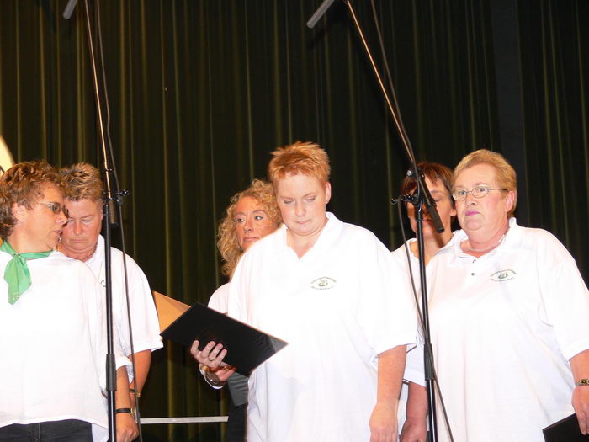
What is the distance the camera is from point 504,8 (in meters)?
5.66

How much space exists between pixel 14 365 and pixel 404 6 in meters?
4.21

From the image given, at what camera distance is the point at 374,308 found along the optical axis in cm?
258

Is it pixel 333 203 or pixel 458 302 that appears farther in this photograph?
pixel 333 203

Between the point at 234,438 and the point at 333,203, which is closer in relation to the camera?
the point at 234,438

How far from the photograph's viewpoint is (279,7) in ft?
17.3

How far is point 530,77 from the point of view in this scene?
553 cm

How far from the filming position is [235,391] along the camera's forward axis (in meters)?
3.38

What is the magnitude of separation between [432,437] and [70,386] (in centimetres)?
118

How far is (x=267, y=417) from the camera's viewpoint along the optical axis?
2.64 metres

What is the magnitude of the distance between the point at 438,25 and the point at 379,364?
374 cm

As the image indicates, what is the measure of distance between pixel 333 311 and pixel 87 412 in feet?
2.93

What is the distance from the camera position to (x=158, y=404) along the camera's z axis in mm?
4738

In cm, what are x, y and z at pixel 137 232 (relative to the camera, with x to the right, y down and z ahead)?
(-104, 8, 482)

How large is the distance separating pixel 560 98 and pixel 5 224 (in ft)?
14.5

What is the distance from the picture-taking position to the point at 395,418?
246 centimetres

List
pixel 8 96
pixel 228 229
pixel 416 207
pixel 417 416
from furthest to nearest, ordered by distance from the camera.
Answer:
pixel 8 96, pixel 228 229, pixel 417 416, pixel 416 207

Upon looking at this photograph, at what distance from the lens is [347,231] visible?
8.95ft

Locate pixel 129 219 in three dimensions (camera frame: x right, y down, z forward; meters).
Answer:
(-1.09, -0.01, 4.81)

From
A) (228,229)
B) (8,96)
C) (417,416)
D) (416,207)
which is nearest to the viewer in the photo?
(416,207)

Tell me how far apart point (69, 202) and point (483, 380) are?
6.35 feet

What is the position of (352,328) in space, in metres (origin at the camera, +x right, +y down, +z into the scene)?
(0.20, 0.38, 2.57)
